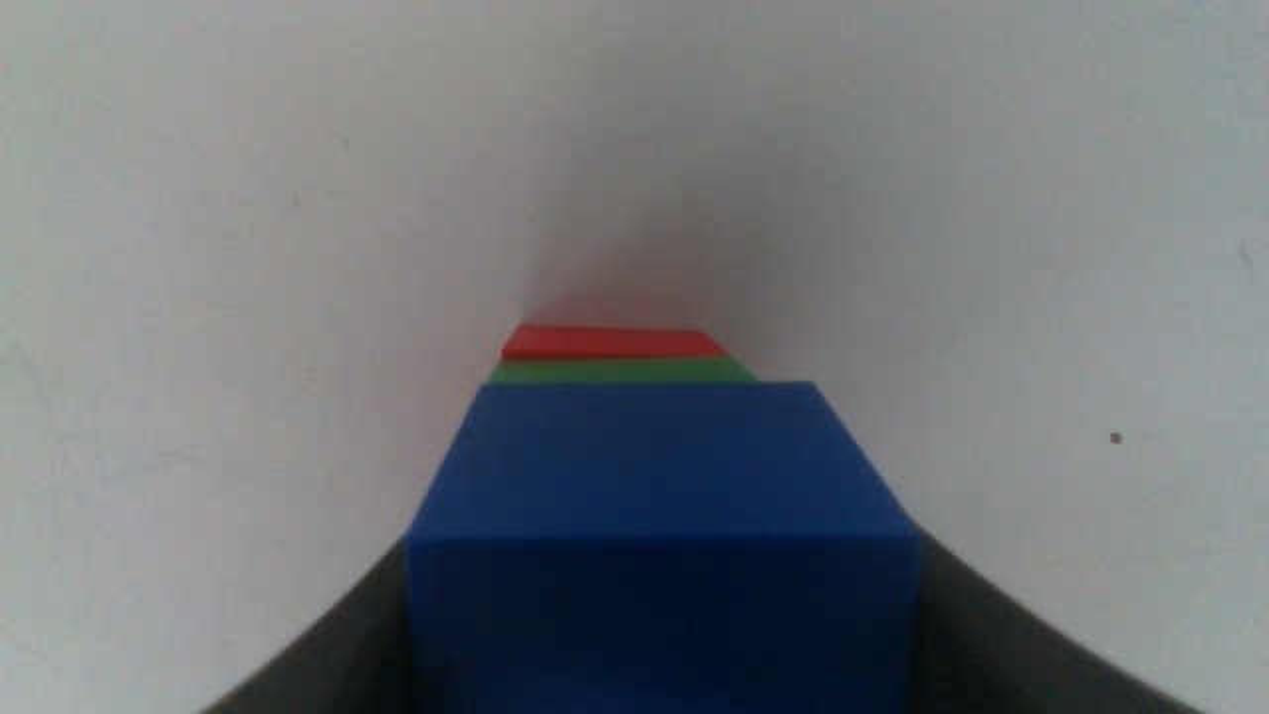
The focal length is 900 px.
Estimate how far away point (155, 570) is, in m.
0.240
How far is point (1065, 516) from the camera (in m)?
0.265
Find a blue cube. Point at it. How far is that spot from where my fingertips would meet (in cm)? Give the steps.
Where the fingertips would meet: pixel (663, 591), depth: about 11.9 cm
Blue cube: pixel (663, 546), depth: about 10.4 cm
Ahead = object depth - fingertip depth = 10.4 - 11.9 = -1.5 cm
Right of the fingertips: about -0.1 cm
Down from the fingertips: about -0.9 cm
Total distance = sqrt(ahead^2 + right^2 + down^2) = sqrt((-1.5)^2 + (-0.1)^2 + (-0.9)^2) = 1.8 cm
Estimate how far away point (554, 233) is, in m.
0.241
